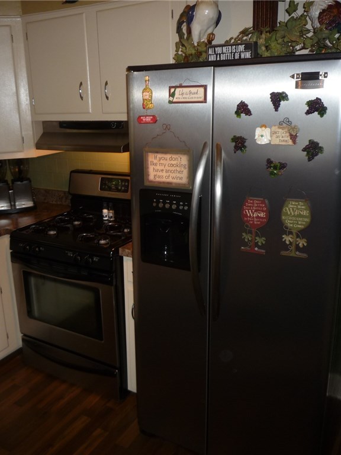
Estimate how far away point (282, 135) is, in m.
1.465
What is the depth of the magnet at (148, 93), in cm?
170.1
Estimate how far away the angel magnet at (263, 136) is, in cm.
154.5
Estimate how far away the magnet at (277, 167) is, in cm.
155.3
